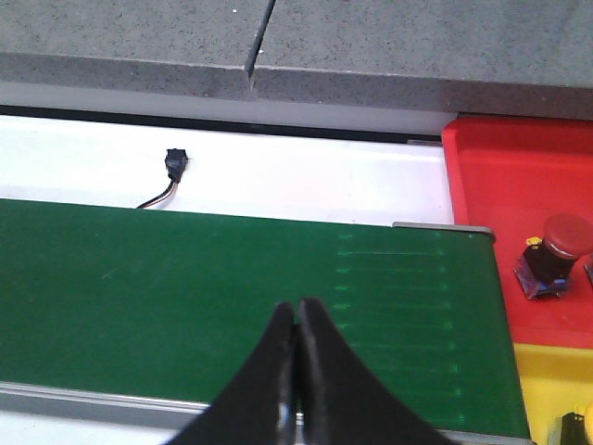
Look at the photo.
sensor-to-yellow tray seen at [552, 380] distance: 35.2 centimeters
further back: the red tray seen at [519, 167] or the red button seen at [558, 251]: The red tray
the yellow tray seen at [552, 380] distance from the belt seen at [184, 287]: 28.8 centimeters
z offset point [427, 184] from the belt seen at [184, 287]: 14.8 centimeters
point [209, 370] or point [170, 263] in front: Point [209, 370]
point [460, 214] distance from viewpoint: 41.7 centimeters
point [223, 166] distance from lens: 50.5 centimeters
